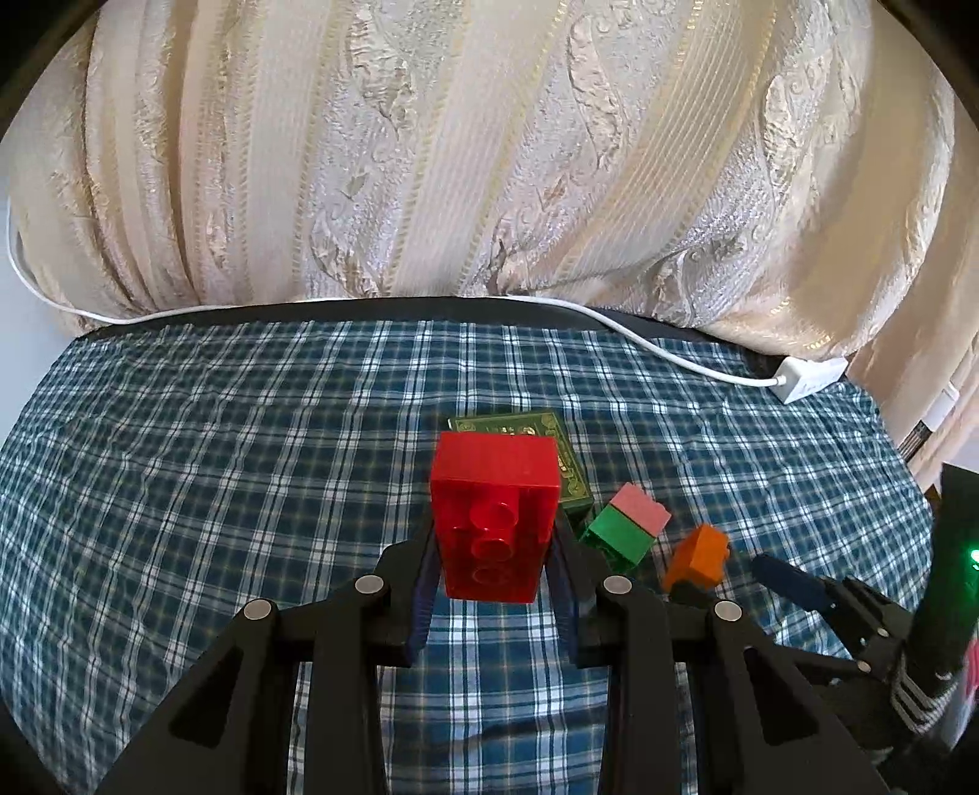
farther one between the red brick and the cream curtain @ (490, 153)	The cream curtain.
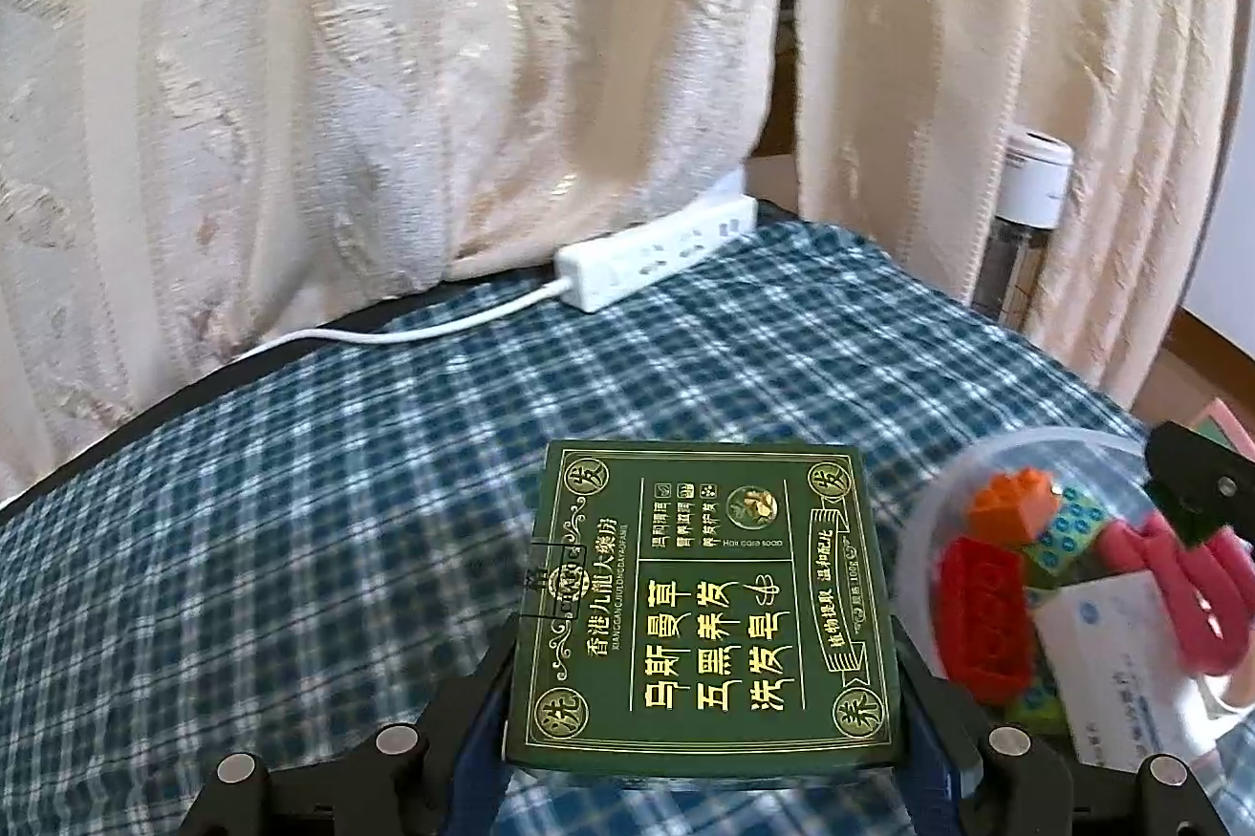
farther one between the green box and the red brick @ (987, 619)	The red brick.
